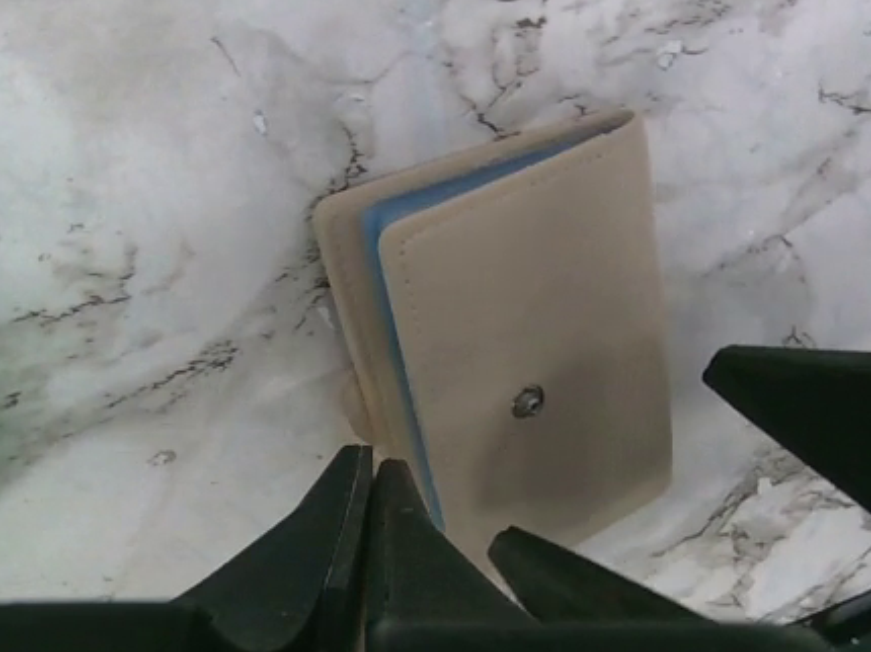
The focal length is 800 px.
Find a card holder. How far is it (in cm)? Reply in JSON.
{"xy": [493, 272], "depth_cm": 16.7}
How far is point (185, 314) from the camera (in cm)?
17.6
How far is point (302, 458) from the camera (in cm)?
20.1
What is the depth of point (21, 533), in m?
0.185
